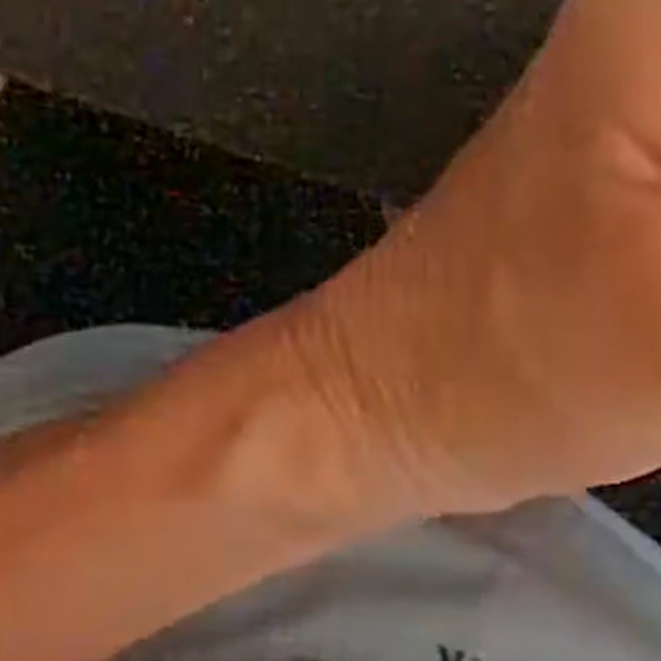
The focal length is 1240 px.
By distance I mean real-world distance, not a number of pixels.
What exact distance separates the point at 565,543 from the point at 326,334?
0.544 feet

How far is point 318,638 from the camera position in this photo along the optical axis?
28.6 cm

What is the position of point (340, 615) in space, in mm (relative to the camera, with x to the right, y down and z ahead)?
(2, 65, 291)

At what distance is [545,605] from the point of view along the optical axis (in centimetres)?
30.8

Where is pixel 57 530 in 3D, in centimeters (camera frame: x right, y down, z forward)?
(-5.2, 3.8, 23.8)

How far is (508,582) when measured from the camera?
303 millimetres

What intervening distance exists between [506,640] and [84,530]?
10.9cm

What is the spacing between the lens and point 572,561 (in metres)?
0.327

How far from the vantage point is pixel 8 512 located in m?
0.239

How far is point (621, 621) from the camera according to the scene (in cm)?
32.3

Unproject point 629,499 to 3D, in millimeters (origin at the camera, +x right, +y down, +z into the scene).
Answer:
(111, 62, 471)

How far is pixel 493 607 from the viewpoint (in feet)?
0.973

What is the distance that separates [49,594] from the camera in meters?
0.233

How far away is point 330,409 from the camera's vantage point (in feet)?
0.607
